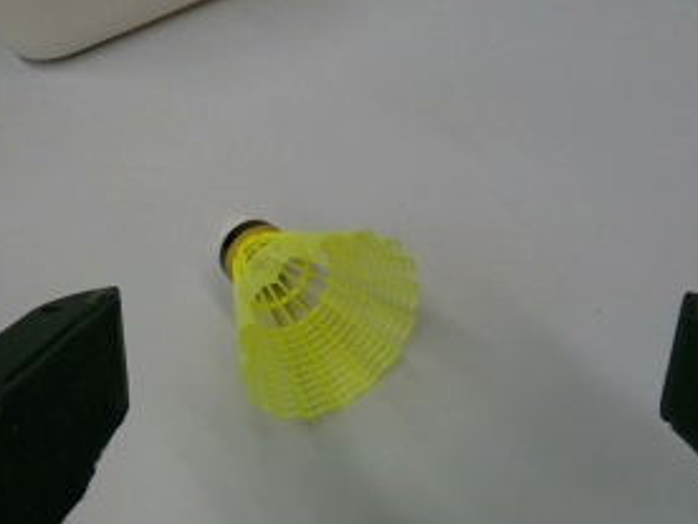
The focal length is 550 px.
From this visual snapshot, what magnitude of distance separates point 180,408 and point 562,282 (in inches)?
5.72

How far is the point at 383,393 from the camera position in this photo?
18.5 centimetres

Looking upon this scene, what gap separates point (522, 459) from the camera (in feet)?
0.551

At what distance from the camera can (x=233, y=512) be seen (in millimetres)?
164

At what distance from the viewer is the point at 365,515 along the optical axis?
16.1 centimetres

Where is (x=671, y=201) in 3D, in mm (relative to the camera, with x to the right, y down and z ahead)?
(133, -25, 229)

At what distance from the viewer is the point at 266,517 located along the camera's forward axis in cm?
16.3

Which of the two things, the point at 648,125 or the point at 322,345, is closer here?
the point at 322,345

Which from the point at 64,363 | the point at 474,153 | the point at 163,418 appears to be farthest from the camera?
the point at 474,153

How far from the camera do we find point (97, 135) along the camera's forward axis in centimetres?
28.5

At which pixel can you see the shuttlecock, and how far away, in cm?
(322,315), 20.2 cm

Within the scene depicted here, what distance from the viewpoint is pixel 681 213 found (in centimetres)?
22.4

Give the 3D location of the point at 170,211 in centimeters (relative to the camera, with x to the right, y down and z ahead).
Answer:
(-8.0, -2.3, 24.6)

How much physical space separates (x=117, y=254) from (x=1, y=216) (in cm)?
6.9

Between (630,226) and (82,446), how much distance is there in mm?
213

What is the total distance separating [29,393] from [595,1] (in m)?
0.377

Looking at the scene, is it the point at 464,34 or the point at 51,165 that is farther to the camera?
the point at 464,34

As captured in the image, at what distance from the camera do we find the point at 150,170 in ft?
0.865
